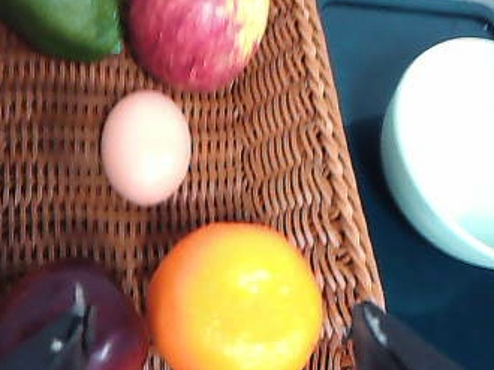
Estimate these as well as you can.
Which way, up or down in the image, would the basket @ column 11, row 195 have to slide to end up at the orange @ column 234, row 303?
Down.

The egg is the destination. Which way should the orange @ column 234, row 303 be pushed: left or right?
Left.

To place the basket @ column 11, row 195 at the orange @ column 234, row 303, which direction across the image would it travel, left or right?
Right.

Looking at this image, is the egg too wide for a gripper whose fingers open to 0.03 m? Yes or no?
Yes.

in the photo, does the egg have to go down or up to get to the orange @ column 234, row 303?
Down.

